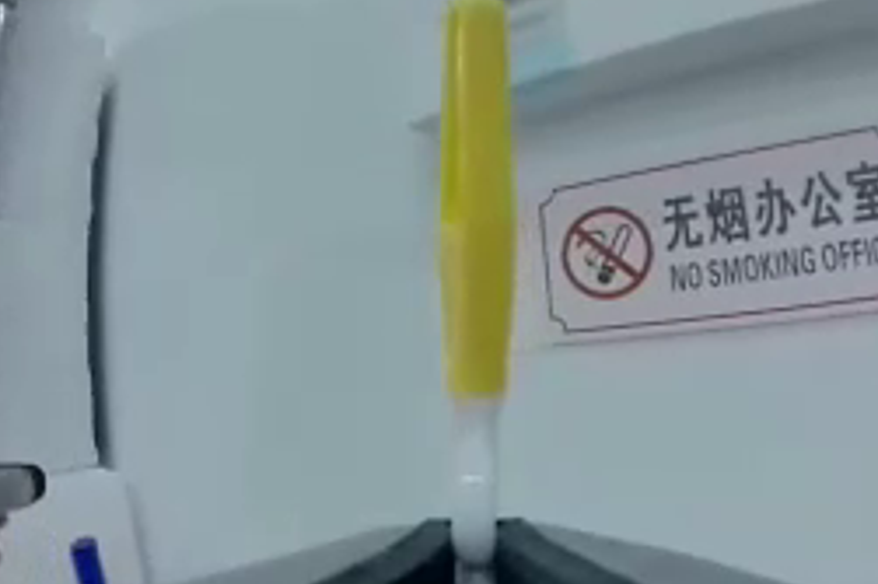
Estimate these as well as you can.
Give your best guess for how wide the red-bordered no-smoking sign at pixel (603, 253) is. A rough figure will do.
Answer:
Maybe 6 cm.
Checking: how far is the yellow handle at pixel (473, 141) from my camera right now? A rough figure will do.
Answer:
11 cm, roughly.
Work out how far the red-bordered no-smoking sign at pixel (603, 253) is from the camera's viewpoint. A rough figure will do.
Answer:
It's about 37 cm away.
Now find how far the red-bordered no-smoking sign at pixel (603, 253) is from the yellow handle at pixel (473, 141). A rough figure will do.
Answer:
Approximately 28 cm.
